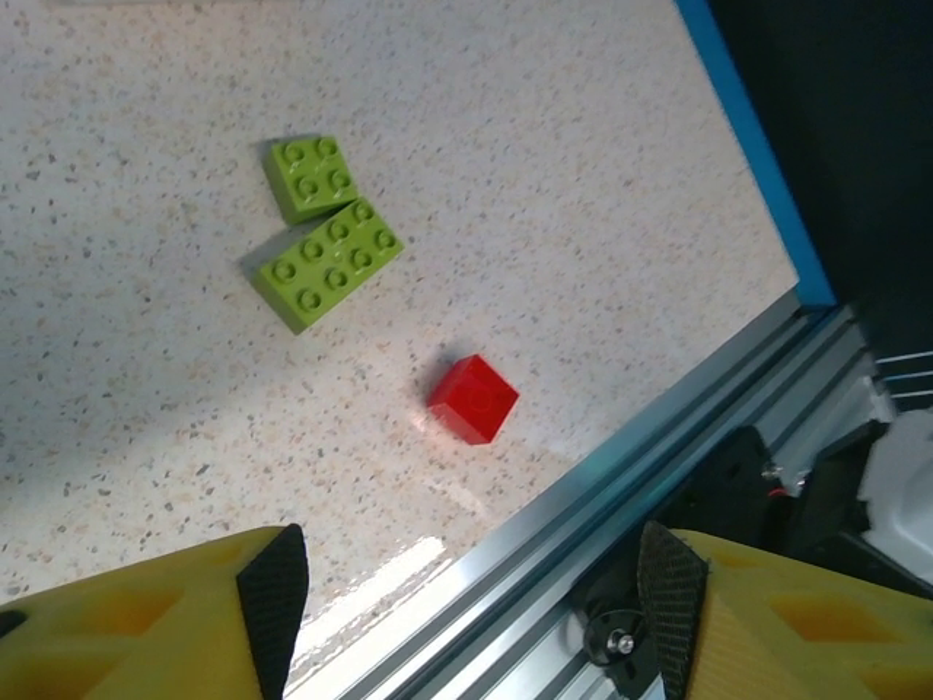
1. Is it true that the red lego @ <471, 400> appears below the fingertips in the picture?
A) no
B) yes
A
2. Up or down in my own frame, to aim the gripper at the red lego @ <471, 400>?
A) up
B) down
B
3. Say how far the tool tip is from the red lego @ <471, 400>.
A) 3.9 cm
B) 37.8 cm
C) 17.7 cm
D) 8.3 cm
C
